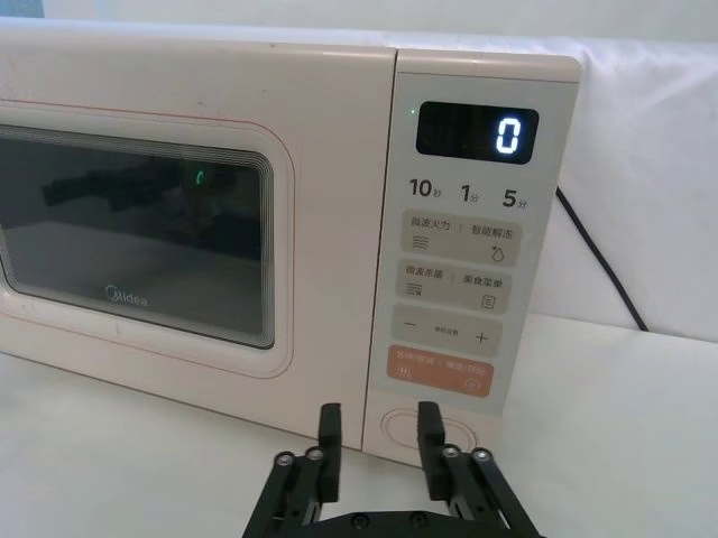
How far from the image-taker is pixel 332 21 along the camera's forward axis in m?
0.51

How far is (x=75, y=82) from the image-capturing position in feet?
0.81

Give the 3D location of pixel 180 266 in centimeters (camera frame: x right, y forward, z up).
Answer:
(-11.4, 28.3, 0.4)

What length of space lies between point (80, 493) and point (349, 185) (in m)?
0.24

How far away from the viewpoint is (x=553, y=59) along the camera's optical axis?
0.611 feet

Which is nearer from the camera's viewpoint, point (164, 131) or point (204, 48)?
point (204, 48)

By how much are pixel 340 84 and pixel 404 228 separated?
76mm

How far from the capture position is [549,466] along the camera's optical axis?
30.8 centimetres

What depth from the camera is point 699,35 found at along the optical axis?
15.86 inches

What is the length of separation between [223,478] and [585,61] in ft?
1.56

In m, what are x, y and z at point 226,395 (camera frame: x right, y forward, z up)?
(-0.092, 0.309, -0.087)

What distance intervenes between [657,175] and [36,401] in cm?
58.5

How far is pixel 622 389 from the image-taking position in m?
0.40

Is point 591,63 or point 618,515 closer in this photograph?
point 618,515

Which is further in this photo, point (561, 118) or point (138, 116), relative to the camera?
point (138, 116)

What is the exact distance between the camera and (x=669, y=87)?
407 mm

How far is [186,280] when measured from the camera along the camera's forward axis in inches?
11.27
